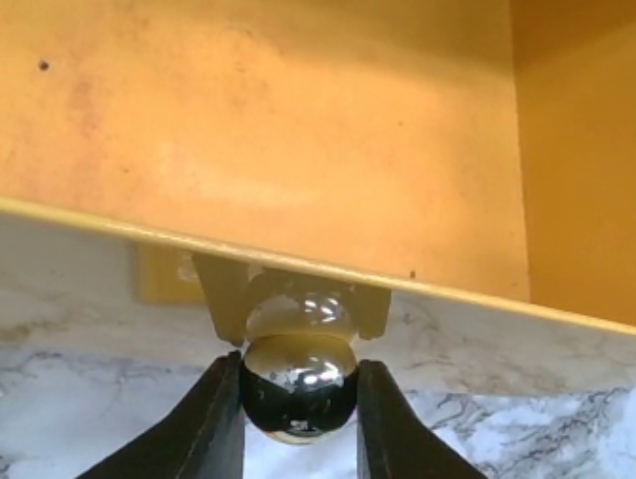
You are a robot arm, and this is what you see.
[request] The spot at (253, 305) or the spot at (583, 113), which one's closer?
[reply] The spot at (253, 305)
[request] The spot at (120, 398) or the spot at (251, 333), which one's closer?
[reply] The spot at (251, 333)
[request] What distance is there between the spot at (583, 113) and the spot at (274, 388) in millimetres?
[reply] 173 millimeters
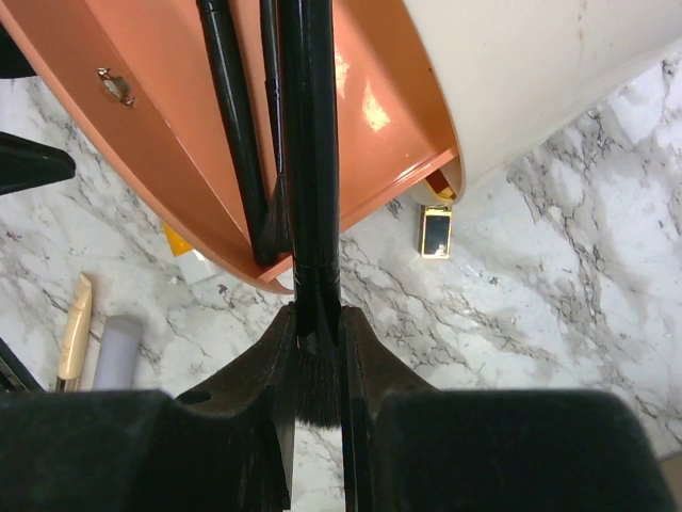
[request] The spot at (83, 68) or the spot at (101, 292), which one's closer?
[reply] The spot at (83, 68)
[request] The spot at (122, 309) or the spot at (359, 86), which one's closer?
[reply] The spot at (359, 86)
[request] What distance is there between the spot at (87, 354) and the spot at (83, 68) in millimetres?
[reply] 336 millimeters
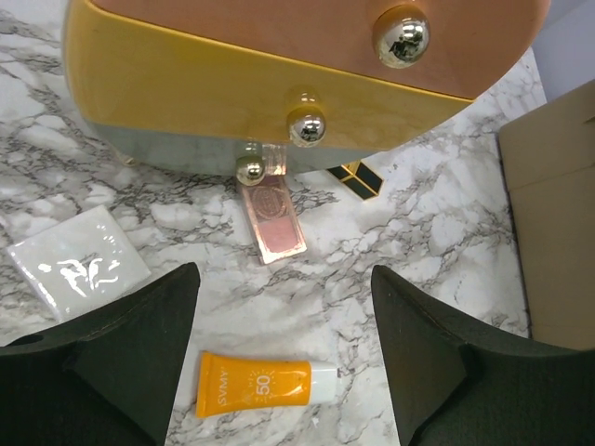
[request] The spot at (143, 278) or the spot at (338, 261), which one's closer?
[reply] The spot at (143, 278)
[request] The spot at (231, 362) or the spot at (308, 349), which one's closer?
[reply] The spot at (231, 362)
[request] What distance is there between the spot at (308, 349) and the spot at (411, 172) in millimetres?
[reply] 255 millimeters
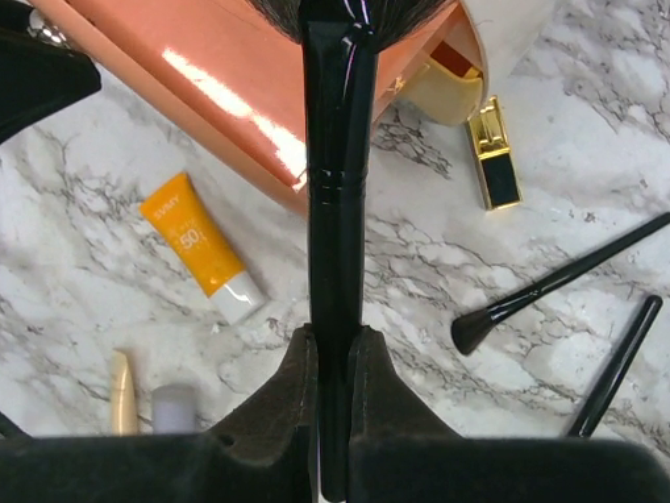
[request] The spot at (325, 265) or the spot at (641, 179), which one's closer?
[reply] The spot at (325, 265)
[request] The spot at (327, 124) or the spot at (633, 140), which one's closer?
[reply] The spot at (327, 124)
[request] What distance is there between the spot at (325, 265) and the spot at (633, 140) in millimetres?
[reply] 319 millimeters
